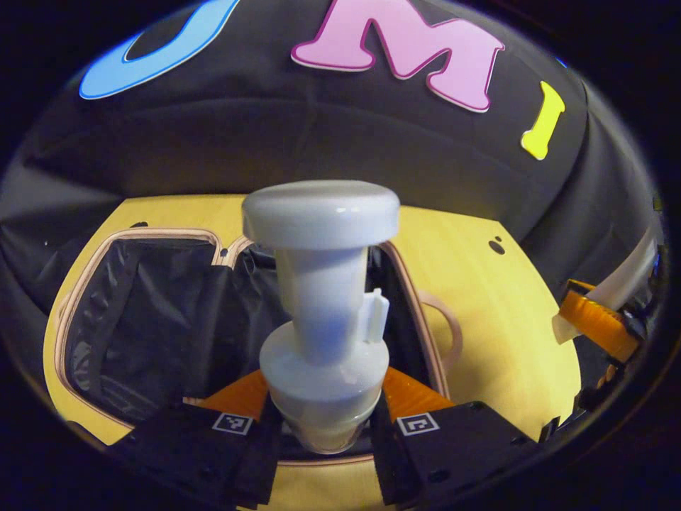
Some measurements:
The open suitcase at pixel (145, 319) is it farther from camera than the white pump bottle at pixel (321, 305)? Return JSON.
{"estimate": true}
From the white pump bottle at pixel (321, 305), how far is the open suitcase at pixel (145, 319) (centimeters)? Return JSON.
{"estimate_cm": 26.6}
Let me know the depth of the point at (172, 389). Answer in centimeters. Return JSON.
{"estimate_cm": 14.3}
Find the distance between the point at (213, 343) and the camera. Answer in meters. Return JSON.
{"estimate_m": 0.175}
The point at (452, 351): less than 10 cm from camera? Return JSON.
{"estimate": false}
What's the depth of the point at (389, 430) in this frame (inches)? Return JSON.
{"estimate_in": 2.6}
